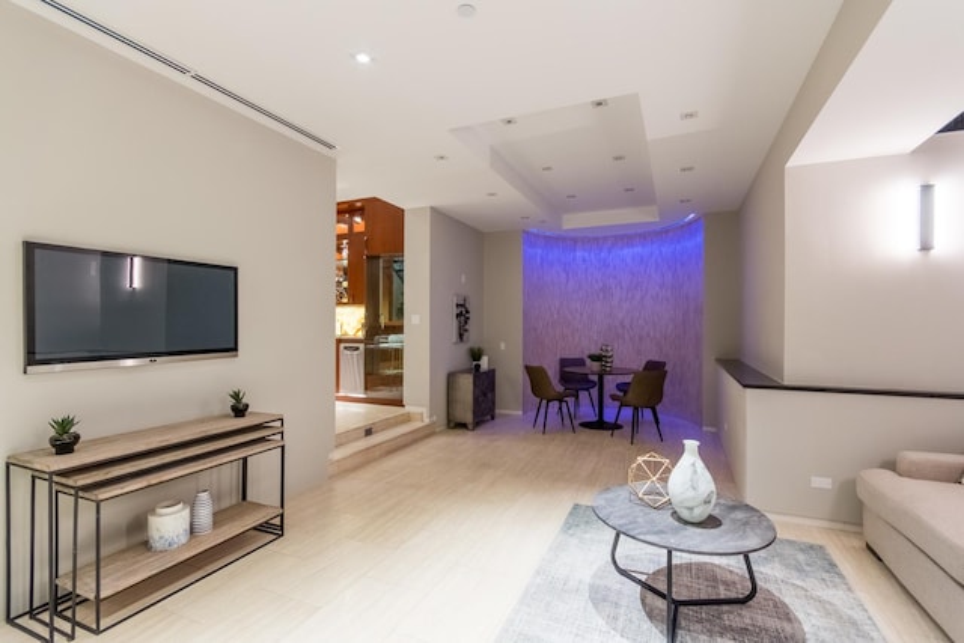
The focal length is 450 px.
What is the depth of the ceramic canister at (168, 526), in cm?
247.7
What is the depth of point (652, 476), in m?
2.564
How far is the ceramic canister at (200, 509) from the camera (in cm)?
267.4
